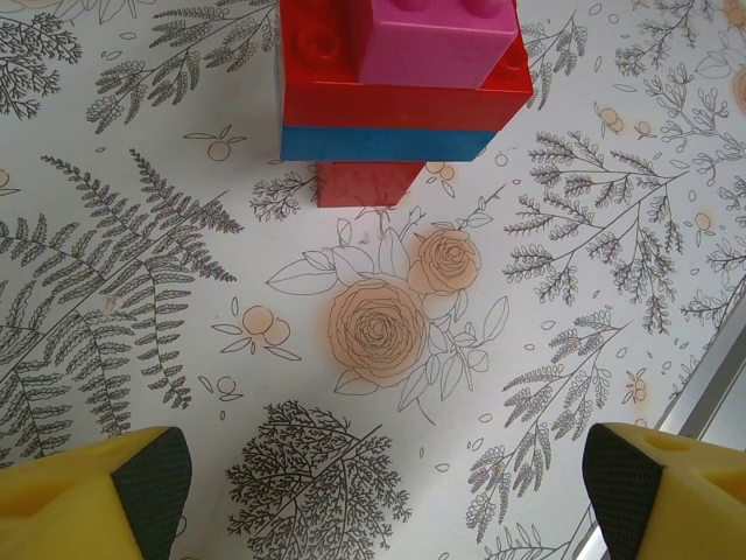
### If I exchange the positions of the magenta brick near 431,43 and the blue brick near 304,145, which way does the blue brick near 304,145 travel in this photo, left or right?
right

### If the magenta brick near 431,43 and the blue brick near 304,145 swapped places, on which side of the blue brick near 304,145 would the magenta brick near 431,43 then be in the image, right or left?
left

